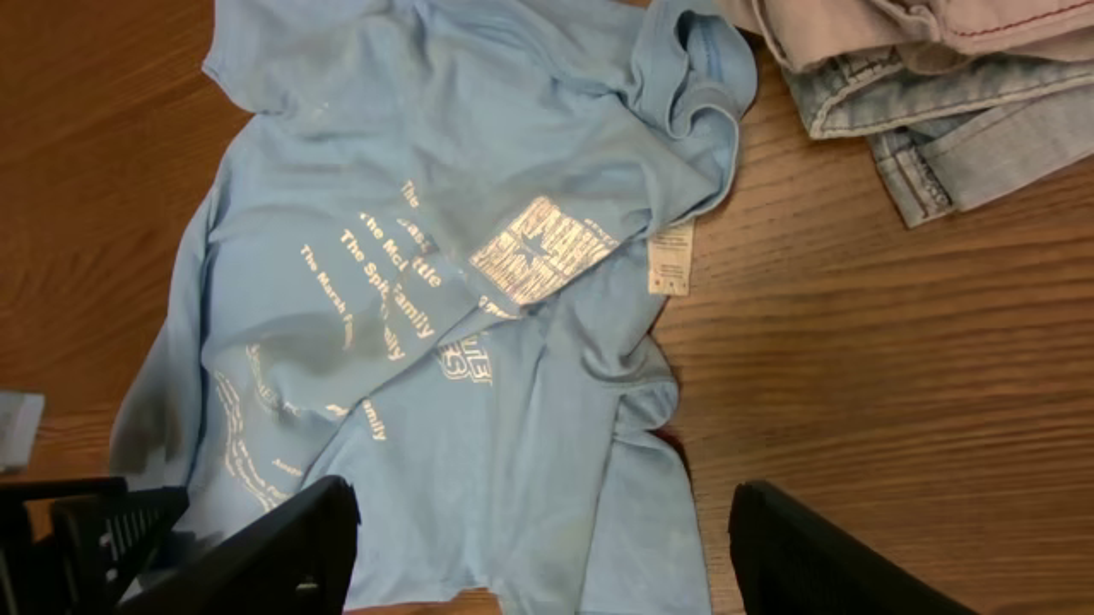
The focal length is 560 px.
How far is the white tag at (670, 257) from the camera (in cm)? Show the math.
True size ~ 2.2 cm
Endpoints: (648, 257), (691, 257)
Size in the image = 691 - 648 = 43 px
Distance from the camera = focal length * true size / size in the image = 560 * 2.2 / 43 = 28.7 cm
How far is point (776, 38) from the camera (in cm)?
20.6
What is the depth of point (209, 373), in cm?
39.2
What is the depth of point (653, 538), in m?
0.298
